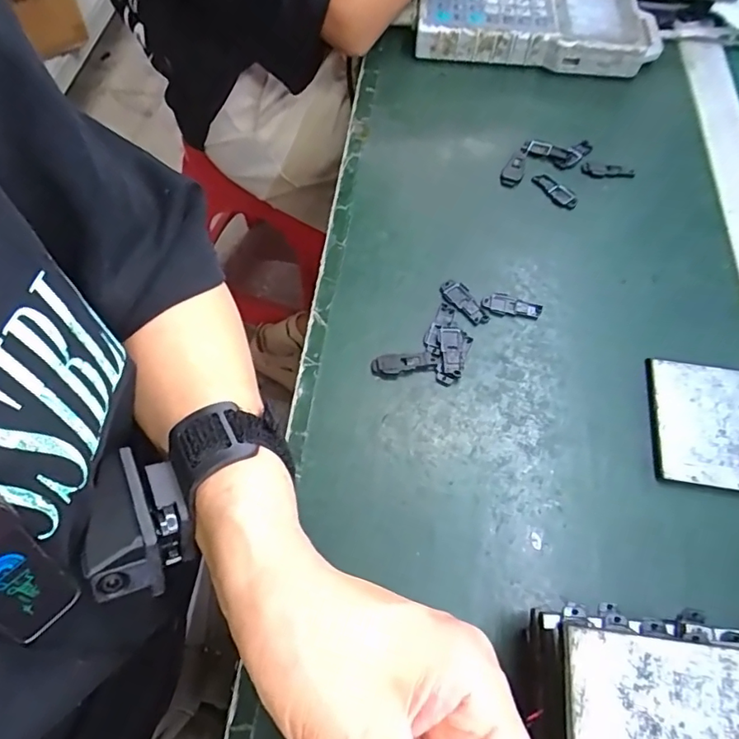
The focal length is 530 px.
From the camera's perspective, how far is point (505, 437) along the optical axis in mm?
324

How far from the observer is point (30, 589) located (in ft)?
0.613

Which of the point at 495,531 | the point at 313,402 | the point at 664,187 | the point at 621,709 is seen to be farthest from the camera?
the point at 664,187

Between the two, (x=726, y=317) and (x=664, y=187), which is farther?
(x=664, y=187)

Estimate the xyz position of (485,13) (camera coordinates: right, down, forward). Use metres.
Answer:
(0.105, -0.323, 0.484)

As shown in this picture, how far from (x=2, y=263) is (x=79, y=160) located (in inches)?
2.28

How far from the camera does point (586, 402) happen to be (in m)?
0.336

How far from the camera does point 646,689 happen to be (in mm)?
212

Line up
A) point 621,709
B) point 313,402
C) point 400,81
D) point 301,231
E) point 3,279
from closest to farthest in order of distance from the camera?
1. point 3,279
2. point 621,709
3. point 313,402
4. point 400,81
5. point 301,231

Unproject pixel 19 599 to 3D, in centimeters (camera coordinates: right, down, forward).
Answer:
(-12.1, 8.0, 18.5)

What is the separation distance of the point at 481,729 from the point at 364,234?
0.315 m

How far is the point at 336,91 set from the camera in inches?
27.45

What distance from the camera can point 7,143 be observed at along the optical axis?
0.637 ft

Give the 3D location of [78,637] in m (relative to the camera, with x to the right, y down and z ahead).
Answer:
(-0.122, 0.113, 0.224)

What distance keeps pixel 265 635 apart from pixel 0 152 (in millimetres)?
194

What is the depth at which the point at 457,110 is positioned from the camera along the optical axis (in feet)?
1.525

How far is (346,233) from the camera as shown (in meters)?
0.389

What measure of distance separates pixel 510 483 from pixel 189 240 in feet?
0.755

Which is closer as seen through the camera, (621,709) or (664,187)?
(621,709)

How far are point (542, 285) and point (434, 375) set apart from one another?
4.16 inches

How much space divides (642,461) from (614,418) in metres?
0.030

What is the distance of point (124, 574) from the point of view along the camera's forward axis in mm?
211

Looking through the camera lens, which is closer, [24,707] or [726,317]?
[24,707]
